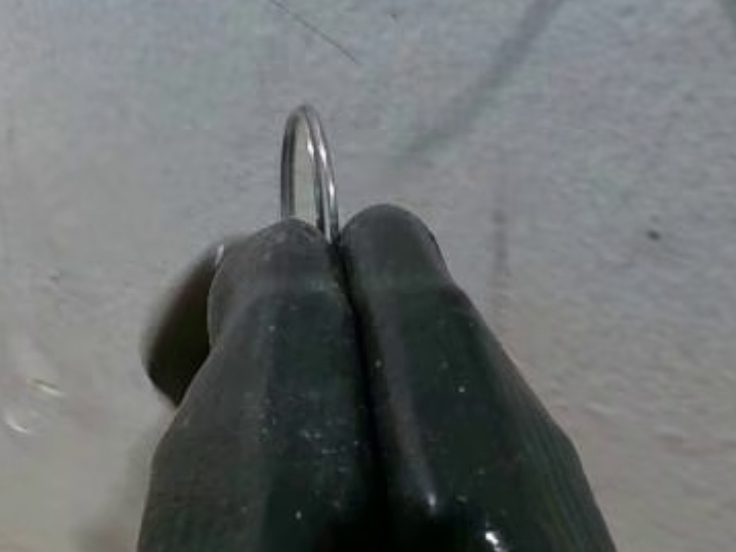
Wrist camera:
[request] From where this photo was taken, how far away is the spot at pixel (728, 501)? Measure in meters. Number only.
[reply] 0.158
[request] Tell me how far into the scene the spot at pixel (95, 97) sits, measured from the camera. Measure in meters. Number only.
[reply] 0.198
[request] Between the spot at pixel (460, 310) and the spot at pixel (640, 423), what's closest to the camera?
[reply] spot at pixel (460, 310)
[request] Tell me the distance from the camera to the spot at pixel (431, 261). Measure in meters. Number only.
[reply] 0.091
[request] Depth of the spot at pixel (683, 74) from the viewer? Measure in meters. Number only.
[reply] 0.129
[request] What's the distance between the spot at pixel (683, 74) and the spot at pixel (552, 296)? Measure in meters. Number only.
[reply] 0.047
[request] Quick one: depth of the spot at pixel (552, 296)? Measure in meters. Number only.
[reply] 0.159
